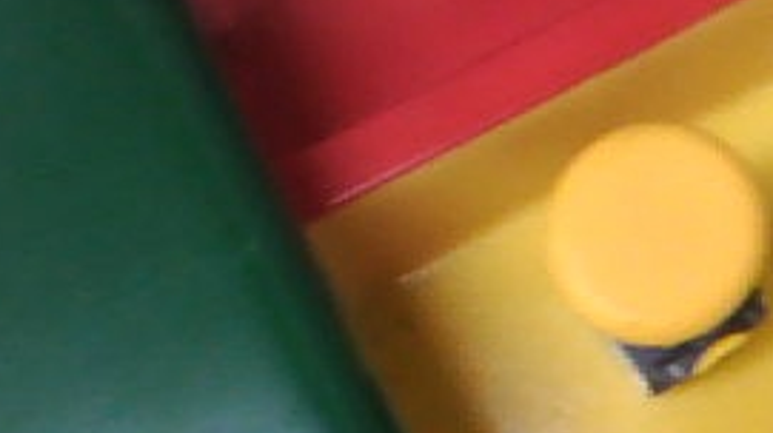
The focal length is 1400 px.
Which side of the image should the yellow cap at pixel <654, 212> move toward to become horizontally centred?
left
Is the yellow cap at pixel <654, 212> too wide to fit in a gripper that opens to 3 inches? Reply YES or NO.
NO
